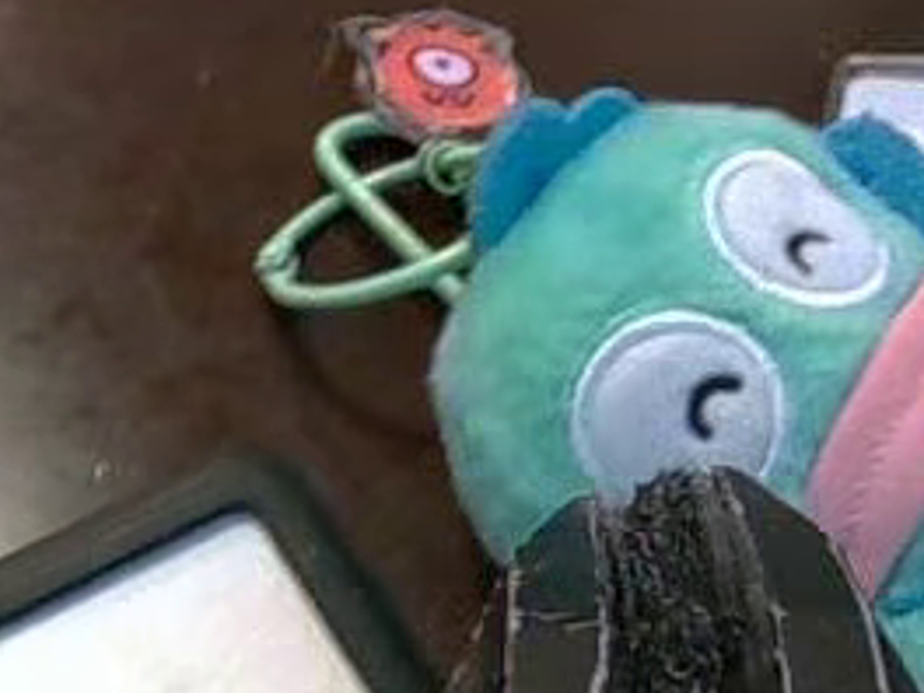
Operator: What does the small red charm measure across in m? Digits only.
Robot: 0.026
